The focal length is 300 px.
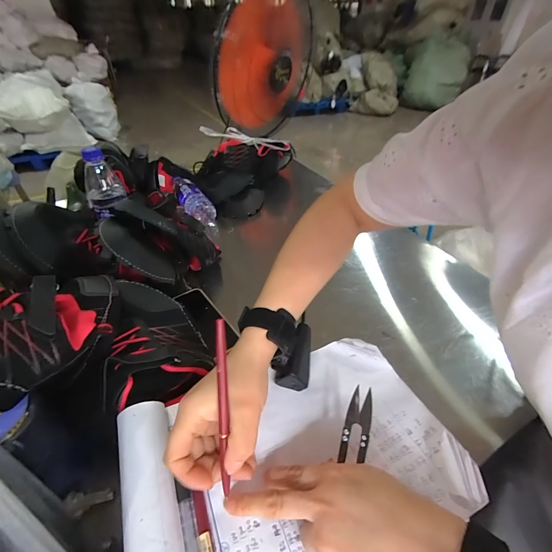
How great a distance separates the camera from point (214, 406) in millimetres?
237

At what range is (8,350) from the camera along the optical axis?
222mm

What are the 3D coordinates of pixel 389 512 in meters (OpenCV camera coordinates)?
(0.072, 0.149, 0.187)

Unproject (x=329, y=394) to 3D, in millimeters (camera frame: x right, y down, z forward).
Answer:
(57, 125, 315)

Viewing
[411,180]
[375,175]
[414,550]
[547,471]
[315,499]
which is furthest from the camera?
[547,471]

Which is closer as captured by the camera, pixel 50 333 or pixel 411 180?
pixel 50 333

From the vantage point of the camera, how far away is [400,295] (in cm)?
57.4

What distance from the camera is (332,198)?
344mm

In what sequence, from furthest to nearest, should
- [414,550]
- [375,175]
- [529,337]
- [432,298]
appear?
[432,298] > [375,175] > [529,337] > [414,550]

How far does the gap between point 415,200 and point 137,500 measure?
34.5 centimetres

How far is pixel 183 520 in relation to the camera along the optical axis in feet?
0.772

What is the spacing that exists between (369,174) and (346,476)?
0.902 ft

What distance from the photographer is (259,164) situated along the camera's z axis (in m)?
0.888

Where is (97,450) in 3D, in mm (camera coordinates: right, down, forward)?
(-218, 213, 363)

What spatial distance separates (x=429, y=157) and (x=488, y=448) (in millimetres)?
369

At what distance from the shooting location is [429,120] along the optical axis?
27.0 centimetres

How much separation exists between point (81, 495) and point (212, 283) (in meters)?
0.367

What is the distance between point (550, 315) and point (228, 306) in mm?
455

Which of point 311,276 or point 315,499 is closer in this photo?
point 315,499

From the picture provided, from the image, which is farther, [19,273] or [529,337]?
[19,273]

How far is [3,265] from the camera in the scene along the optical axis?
0.424 m

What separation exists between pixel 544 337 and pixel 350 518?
0.192 m

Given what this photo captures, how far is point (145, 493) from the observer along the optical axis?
23.1 cm
